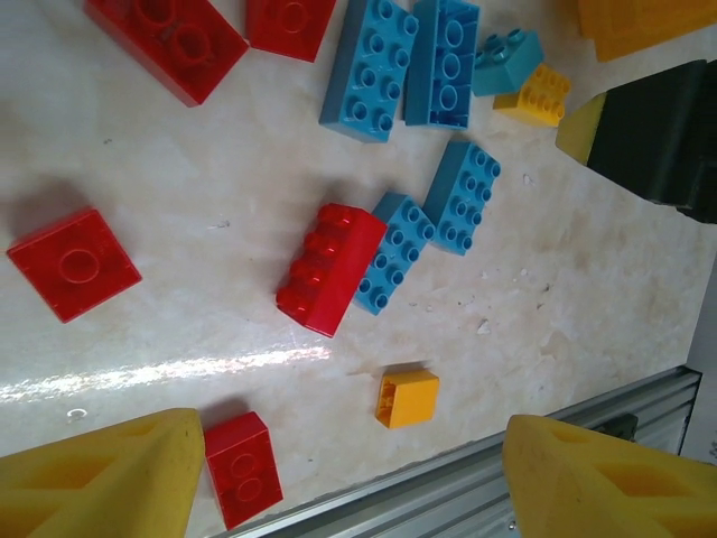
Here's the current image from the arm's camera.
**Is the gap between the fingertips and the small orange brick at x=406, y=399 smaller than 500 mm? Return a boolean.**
True

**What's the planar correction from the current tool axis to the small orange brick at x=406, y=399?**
Shift 3.4 cm right and 12.7 cm down.

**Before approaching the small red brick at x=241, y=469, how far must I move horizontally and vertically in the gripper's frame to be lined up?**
It's 5.6 cm left and 11.3 cm down in the gripper's frame.

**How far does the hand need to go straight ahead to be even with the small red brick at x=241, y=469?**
Close to 8.4 cm.

